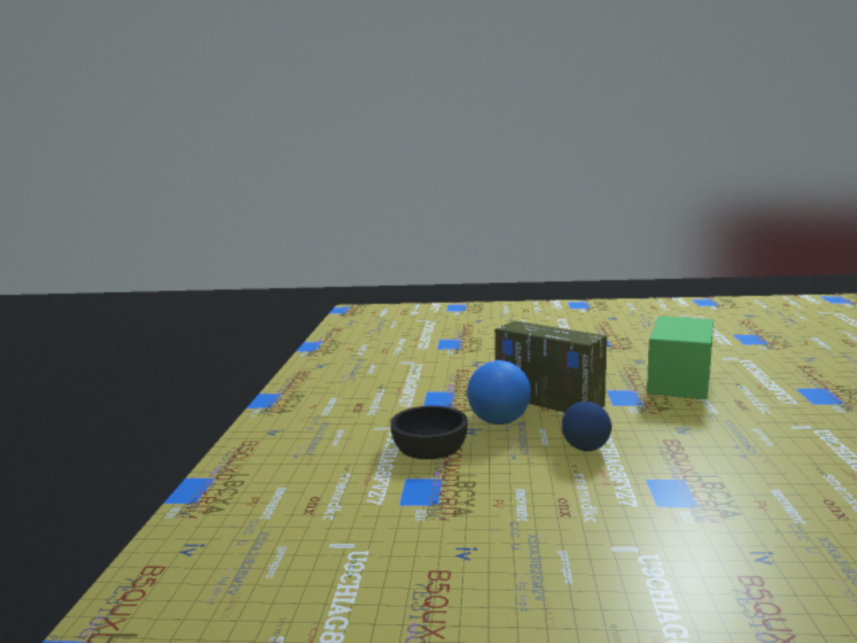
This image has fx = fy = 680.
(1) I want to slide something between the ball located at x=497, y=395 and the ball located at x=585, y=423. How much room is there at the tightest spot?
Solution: about 0.040 m
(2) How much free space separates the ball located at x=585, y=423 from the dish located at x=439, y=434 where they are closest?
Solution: about 0.077 m
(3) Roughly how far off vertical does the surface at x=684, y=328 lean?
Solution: about 90 deg
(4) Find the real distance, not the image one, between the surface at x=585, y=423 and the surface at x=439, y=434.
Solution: about 0.115 m
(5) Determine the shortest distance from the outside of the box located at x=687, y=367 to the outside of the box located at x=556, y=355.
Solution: about 0.053 m
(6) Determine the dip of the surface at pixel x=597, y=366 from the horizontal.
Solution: about 90 deg
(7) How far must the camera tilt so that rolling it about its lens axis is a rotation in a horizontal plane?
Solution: about 74 deg
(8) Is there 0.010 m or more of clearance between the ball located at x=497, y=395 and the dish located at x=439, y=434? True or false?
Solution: true
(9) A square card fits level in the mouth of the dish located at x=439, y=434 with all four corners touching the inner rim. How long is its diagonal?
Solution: about 0.057 m
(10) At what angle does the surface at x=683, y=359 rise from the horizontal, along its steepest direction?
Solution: about 90 deg
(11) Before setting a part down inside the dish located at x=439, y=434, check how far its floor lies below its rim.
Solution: about 0.018 m
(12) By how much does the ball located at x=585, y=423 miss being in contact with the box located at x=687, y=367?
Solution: about 0.120 m
